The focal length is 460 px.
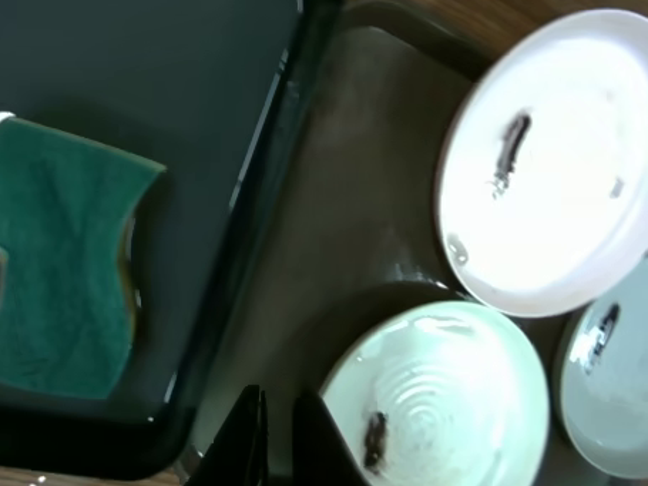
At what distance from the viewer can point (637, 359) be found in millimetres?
388

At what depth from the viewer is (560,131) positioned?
30.1cm

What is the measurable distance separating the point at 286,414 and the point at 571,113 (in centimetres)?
25.6

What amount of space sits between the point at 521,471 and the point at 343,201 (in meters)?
0.236

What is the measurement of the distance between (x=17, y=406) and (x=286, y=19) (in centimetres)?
24.0

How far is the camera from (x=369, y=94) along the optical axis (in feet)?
0.862

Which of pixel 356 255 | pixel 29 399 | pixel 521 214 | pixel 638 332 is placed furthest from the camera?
pixel 638 332

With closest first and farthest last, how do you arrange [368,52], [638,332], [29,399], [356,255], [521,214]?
1. [29,399]
2. [368,52]
3. [356,255]
4. [521,214]
5. [638,332]

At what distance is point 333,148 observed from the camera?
261mm

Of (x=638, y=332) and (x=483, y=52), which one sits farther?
(x=638, y=332)

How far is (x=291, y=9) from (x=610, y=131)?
22.1cm

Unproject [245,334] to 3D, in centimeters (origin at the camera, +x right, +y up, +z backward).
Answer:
(-4.5, -5.2, -26.2)

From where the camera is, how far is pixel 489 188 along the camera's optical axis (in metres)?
0.295

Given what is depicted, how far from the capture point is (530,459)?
337 millimetres

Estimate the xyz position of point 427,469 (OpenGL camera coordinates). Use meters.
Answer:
(0.070, -0.154, -0.320)

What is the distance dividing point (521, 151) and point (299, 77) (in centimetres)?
15.4

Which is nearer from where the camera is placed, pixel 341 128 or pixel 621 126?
pixel 341 128

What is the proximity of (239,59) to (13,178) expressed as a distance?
0.120 meters

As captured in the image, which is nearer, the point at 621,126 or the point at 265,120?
the point at 265,120

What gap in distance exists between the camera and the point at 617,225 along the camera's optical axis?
1.099 ft

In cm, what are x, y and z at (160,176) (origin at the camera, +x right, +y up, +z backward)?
(-8.2, 3.4, -22.6)

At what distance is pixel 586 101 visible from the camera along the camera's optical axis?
29.9 cm

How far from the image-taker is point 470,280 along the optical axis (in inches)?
11.66
